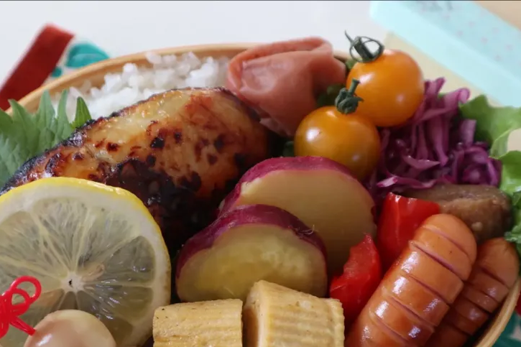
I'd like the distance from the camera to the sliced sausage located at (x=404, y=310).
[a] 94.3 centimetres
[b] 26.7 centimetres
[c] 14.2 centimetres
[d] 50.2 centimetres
[b] 26.7 centimetres
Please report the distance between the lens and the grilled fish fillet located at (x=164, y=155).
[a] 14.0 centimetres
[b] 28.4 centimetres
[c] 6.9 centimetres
[b] 28.4 centimetres
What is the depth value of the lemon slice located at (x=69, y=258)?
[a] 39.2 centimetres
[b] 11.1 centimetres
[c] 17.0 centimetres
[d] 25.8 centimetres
[d] 25.8 centimetres
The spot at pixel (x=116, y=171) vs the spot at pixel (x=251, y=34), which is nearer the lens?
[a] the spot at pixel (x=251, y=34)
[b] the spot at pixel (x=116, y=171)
[b] the spot at pixel (x=116, y=171)
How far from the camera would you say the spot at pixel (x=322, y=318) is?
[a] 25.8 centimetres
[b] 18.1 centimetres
[a] 25.8 centimetres
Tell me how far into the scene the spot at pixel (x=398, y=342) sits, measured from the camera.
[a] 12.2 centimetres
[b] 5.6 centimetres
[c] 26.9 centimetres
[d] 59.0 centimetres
[c] 26.9 centimetres
